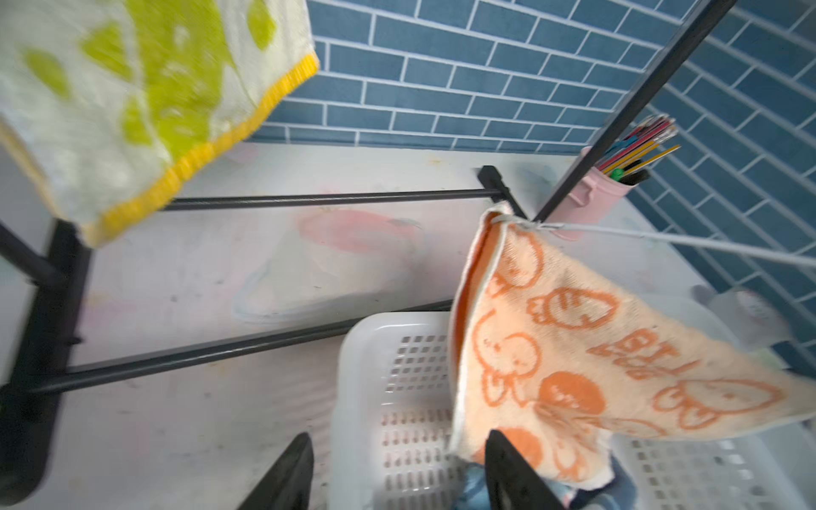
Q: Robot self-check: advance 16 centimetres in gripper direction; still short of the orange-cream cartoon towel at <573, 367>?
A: No
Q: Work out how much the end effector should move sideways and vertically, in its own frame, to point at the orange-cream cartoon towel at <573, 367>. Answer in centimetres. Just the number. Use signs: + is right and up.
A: (12.9, -6.5)
